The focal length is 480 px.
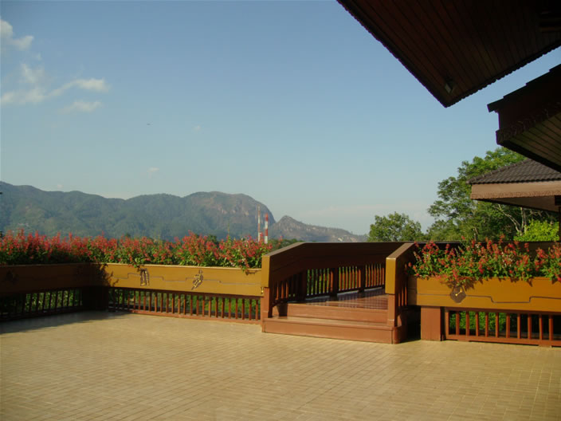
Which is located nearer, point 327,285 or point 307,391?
point 307,391

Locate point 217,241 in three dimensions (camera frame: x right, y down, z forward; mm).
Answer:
(-1436, 695, 10898)

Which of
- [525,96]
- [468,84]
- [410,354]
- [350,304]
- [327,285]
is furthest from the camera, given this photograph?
[327,285]

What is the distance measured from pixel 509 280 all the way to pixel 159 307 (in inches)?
278

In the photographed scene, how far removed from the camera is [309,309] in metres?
8.62

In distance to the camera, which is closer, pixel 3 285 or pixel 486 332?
pixel 486 332

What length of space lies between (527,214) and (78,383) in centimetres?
3833

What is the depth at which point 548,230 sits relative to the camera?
72.9ft

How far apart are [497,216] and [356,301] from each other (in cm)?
3488

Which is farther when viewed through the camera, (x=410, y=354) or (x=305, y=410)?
(x=410, y=354)

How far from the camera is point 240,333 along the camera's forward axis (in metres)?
8.41

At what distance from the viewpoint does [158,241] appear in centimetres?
1123

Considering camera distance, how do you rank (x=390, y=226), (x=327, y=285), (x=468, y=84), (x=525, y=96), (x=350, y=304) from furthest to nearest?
(x=390, y=226) → (x=327, y=285) → (x=350, y=304) → (x=468, y=84) → (x=525, y=96)

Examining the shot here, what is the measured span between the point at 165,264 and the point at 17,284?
113 inches

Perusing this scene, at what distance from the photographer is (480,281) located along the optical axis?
24.7 ft

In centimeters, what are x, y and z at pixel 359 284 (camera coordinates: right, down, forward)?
(188, 174, 1138)

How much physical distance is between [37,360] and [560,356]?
7.05 m

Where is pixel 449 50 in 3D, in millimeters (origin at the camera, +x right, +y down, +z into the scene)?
(1660, -1567, 4715)

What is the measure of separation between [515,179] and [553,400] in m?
7.14

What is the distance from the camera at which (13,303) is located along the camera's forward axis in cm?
984

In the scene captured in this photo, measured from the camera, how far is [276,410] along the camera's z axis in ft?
14.7

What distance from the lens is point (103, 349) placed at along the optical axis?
7.03m

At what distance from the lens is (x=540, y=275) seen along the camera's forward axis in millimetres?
7312
